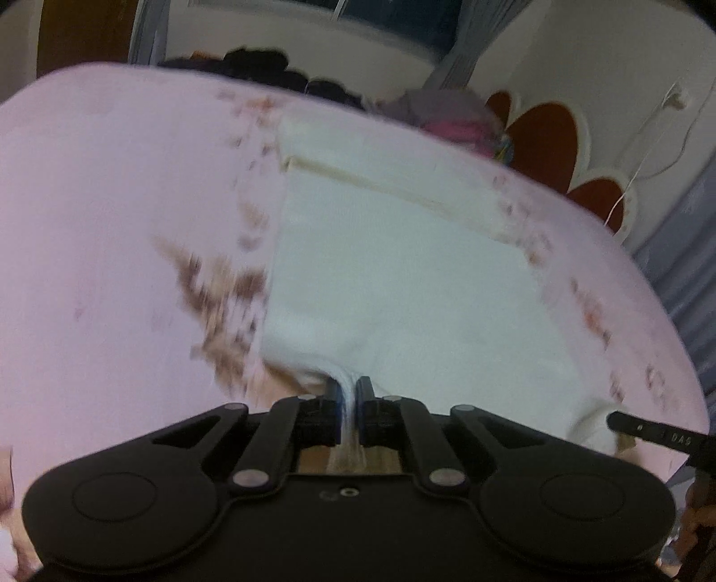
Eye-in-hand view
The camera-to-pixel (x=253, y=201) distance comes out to thirty-two centimetres.
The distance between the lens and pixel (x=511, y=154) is one hundred forty-nine centimetres.
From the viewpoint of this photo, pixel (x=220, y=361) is twenty centimetres away.
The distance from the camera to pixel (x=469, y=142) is one hundred forty-one centimetres.
